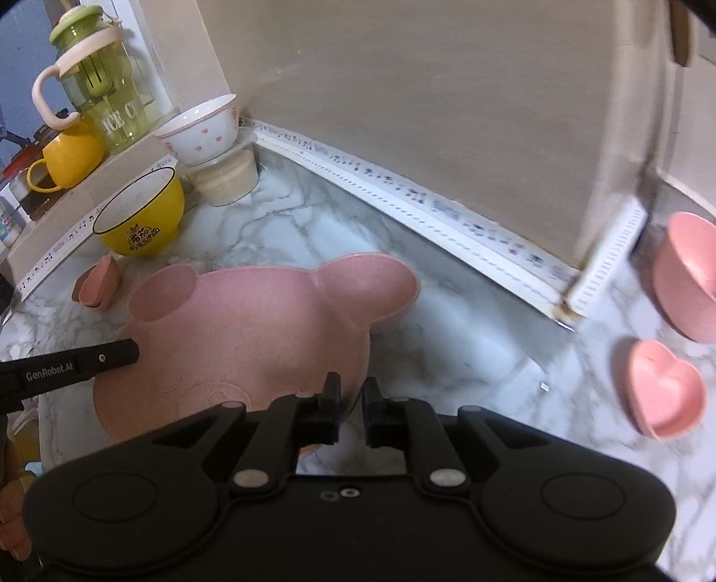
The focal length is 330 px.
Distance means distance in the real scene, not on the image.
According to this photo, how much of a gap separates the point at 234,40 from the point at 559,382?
44.9cm

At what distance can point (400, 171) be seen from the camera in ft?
0.721

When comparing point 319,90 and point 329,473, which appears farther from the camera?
point 319,90

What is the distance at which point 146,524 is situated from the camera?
37 mm

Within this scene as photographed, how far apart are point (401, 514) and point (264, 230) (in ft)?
1.072

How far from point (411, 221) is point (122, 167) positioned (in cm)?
41.1

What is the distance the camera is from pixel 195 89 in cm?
35.8

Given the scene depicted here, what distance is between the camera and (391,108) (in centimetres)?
18.1

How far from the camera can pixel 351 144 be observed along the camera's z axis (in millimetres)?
247

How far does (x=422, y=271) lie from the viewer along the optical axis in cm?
24.9

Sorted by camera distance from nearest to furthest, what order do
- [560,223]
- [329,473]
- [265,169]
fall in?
[560,223] → [329,473] → [265,169]

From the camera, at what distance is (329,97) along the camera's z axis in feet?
0.734

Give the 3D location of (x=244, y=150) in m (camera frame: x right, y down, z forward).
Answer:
(-0.133, -0.191, 0.367)

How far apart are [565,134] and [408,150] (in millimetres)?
111

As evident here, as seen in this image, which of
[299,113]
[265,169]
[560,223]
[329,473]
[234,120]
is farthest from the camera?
[265,169]

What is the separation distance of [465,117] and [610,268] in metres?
0.127

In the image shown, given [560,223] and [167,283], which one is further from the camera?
[167,283]

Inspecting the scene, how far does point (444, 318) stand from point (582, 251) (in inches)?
4.39

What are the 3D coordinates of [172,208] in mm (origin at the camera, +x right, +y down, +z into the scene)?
(-208, -111, 335)

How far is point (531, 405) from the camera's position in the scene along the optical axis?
177 millimetres

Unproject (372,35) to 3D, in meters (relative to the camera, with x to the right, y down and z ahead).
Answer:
(0.011, -0.154, 0.145)

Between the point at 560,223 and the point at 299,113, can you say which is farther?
the point at 299,113

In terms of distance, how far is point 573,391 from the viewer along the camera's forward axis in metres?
0.174
